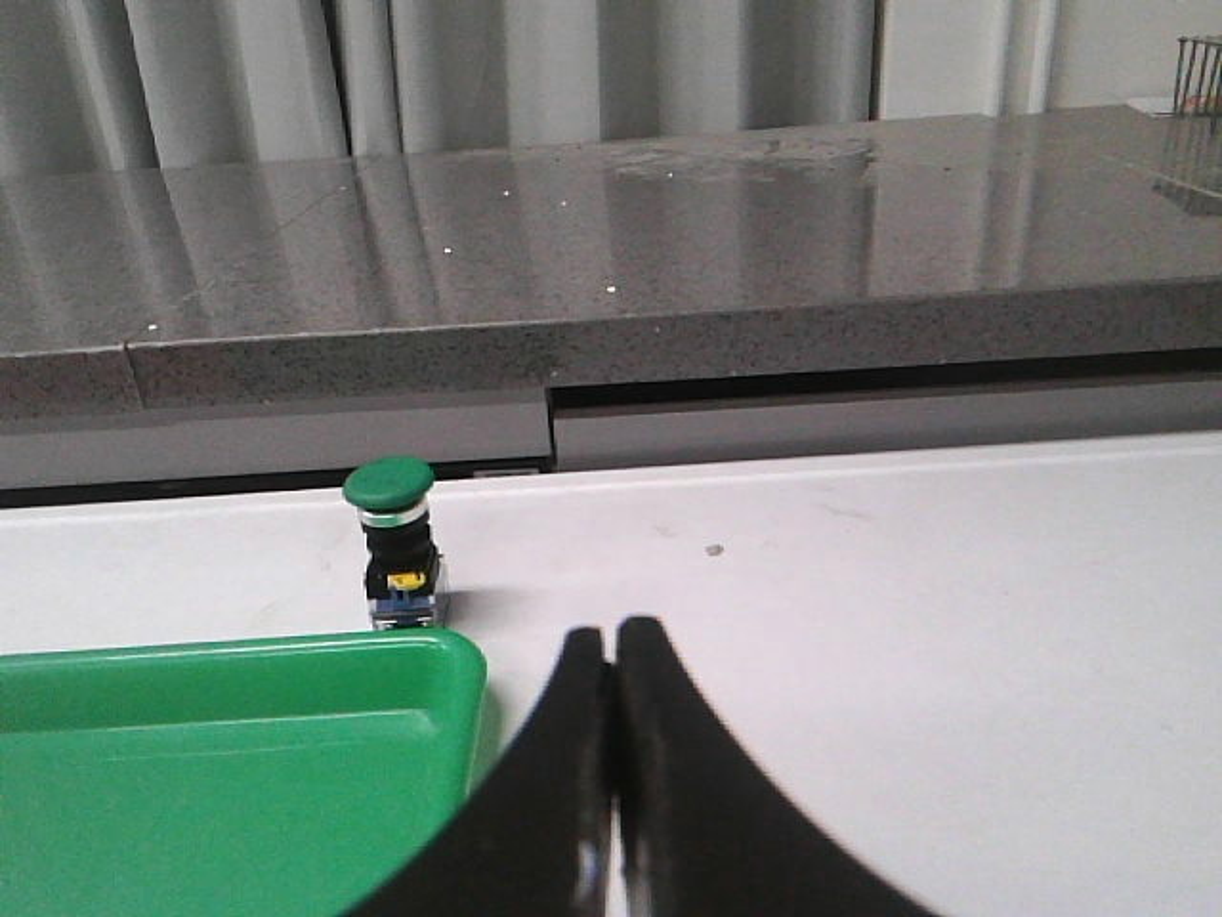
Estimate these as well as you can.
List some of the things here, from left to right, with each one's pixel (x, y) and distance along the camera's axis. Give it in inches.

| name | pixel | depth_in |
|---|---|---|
| green tray | [291, 776] | 14.0 |
| black bottle green cap | [382, 484] | 15.7 |
| metal wire rack | [1200, 58] | 38.9 |

